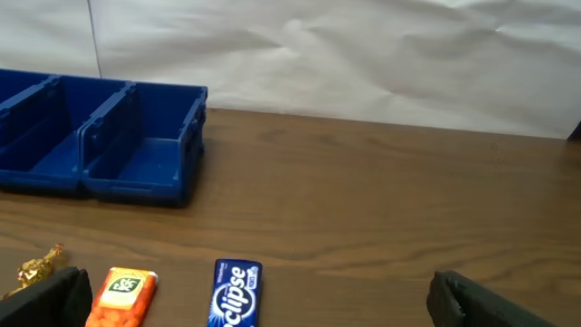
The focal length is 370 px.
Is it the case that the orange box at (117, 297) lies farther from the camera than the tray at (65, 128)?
no
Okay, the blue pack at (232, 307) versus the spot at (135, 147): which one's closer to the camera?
The blue pack at (232, 307) is in front.
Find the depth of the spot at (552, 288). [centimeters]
I'd estimate 35.2 centimeters.
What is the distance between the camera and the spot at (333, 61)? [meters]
The camera is 0.565 meters from the spot at (333, 61).
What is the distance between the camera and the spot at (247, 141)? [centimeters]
52.5 centimeters.
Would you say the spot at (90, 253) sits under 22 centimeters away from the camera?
no
